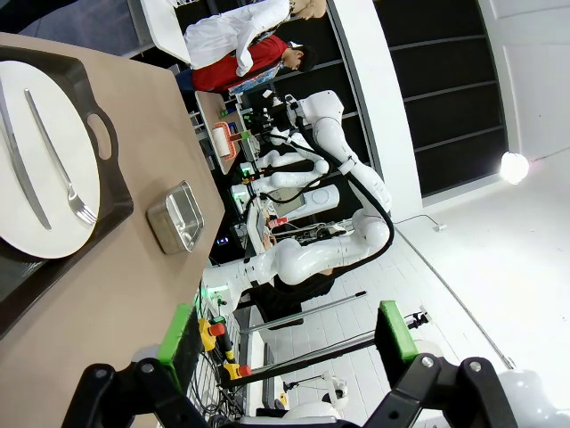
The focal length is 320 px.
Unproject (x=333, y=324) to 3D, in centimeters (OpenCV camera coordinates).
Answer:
(55.8, 118.5, 350.4)

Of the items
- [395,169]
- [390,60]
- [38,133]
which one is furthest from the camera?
[395,169]

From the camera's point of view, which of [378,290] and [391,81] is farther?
[391,81]

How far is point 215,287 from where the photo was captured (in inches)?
45.56

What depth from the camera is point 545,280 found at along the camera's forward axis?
8.687 feet

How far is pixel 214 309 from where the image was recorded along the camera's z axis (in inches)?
45.09

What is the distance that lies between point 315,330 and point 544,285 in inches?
103.50

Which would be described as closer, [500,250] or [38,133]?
[38,133]

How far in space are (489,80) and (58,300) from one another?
20.136 feet

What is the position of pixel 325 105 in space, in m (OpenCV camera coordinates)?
(0.131, -0.357, 0.975)

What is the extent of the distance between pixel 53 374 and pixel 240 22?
1751mm

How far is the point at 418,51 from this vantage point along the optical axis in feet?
13.877

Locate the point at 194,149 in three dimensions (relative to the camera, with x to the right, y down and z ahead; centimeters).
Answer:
(-31.7, -24.6, 110.0)

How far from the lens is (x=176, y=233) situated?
604 mm

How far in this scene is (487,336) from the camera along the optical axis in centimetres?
246.4

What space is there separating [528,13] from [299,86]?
146.59 inches

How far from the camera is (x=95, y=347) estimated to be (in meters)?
0.341

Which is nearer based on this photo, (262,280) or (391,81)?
(262,280)

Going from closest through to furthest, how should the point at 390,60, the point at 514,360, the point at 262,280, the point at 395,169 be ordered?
the point at 262,280
the point at 514,360
the point at 390,60
the point at 395,169

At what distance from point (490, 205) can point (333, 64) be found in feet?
10.512

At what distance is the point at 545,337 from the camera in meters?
2.108

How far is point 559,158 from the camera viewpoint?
3508 mm

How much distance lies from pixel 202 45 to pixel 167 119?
37.99 inches
